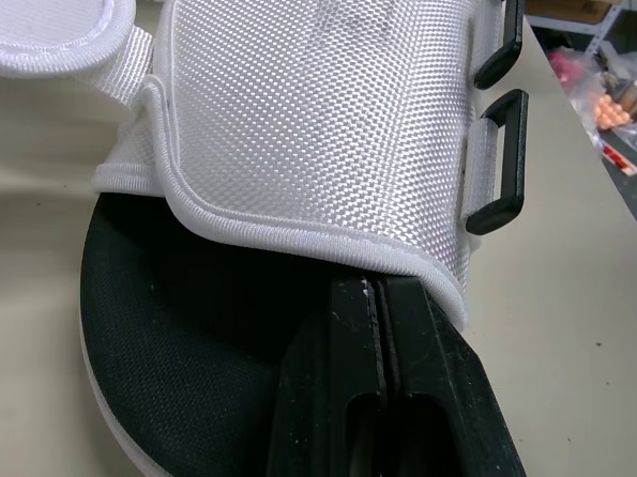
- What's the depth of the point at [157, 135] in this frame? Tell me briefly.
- The point at [157, 135] has a depth from the camera of 101 mm.
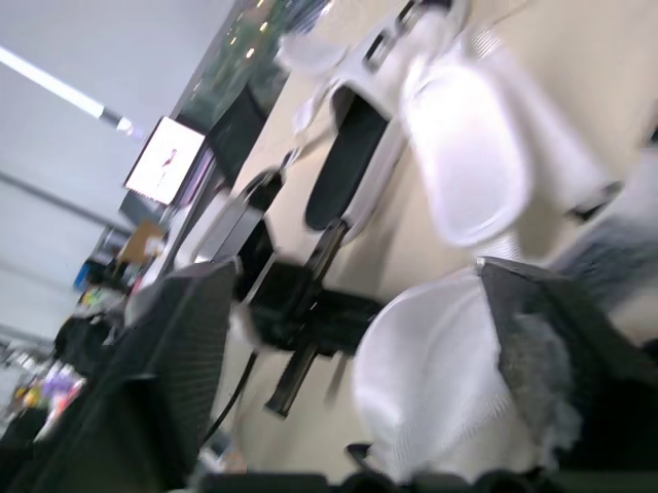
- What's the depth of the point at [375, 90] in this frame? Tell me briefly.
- The point at [375, 90] has a depth from the camera of 334 mm.
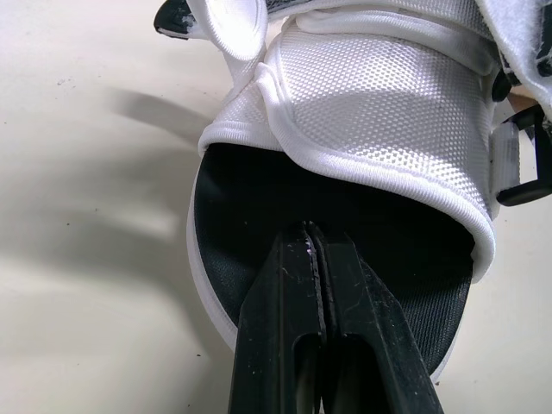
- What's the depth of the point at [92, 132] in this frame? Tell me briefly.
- The point at [92, 132] has a depth from the camera of 153 mm.
